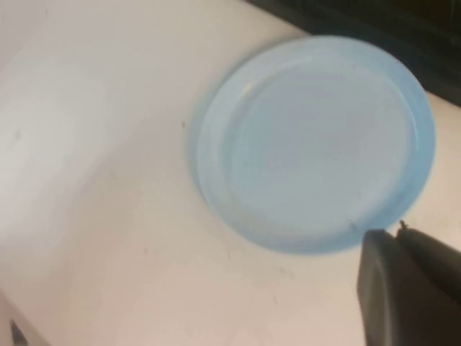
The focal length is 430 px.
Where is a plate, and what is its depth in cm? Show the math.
Pixel: (317, 143)
Endpoints: (232, 228), (399, 61)
Apparent span = √((399 − 232)² + (228 − 61)²) = 236 px
Actual span ≈ 19.0 cm
Depth = focal length × actual span ÷ apparent span = 430 × 19.0 ÷ 236 = 34.6 cm
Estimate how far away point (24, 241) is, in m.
0.453
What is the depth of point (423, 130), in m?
0.344
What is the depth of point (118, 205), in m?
0.423
